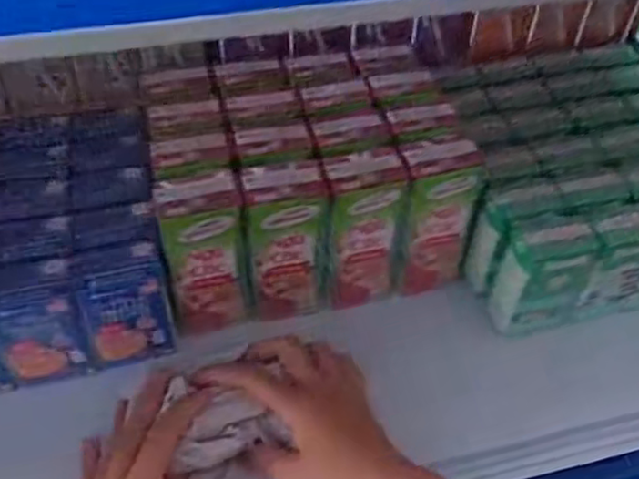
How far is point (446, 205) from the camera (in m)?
0.444
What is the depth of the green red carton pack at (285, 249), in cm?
44.5
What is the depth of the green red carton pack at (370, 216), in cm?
45.5
